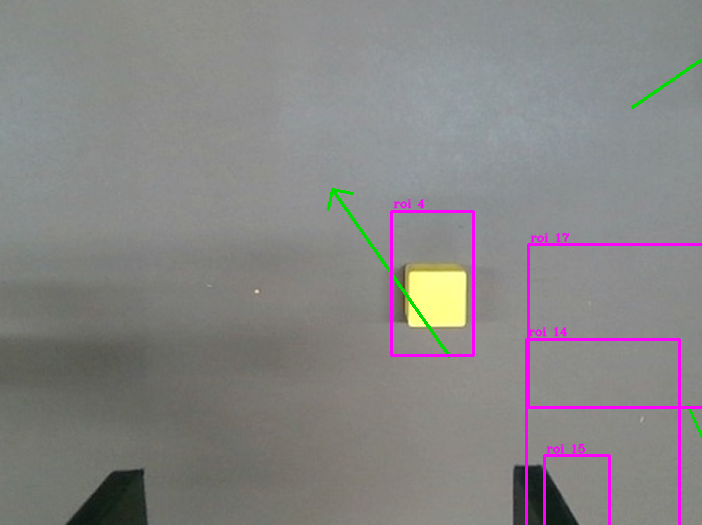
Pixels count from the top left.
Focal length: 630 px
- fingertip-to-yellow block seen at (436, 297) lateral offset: 7 cm right
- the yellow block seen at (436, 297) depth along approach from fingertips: 38 cm
